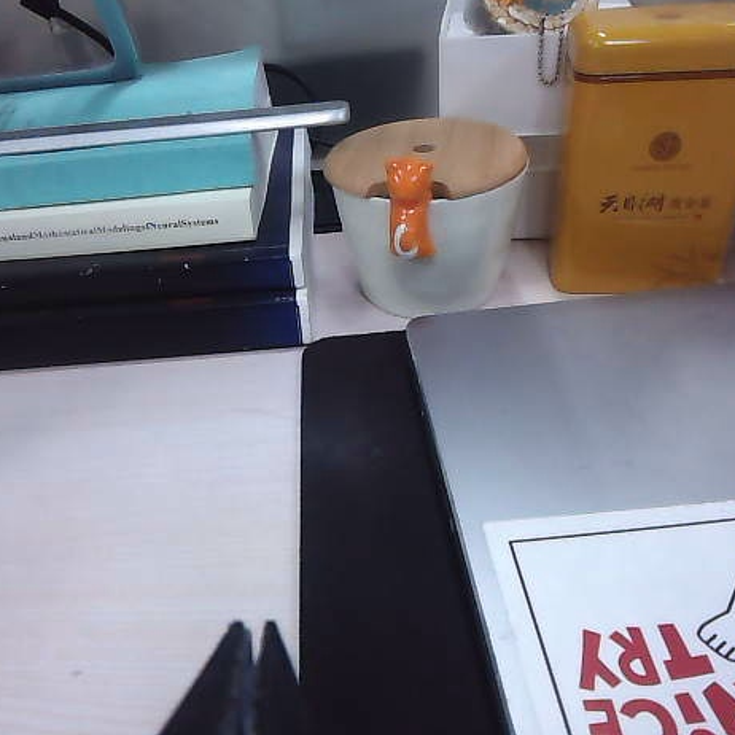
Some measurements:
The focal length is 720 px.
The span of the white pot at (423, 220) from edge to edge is 0.088 m.
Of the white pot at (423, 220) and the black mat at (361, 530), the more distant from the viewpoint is the white pot.
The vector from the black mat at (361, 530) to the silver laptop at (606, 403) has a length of 0.114 m.
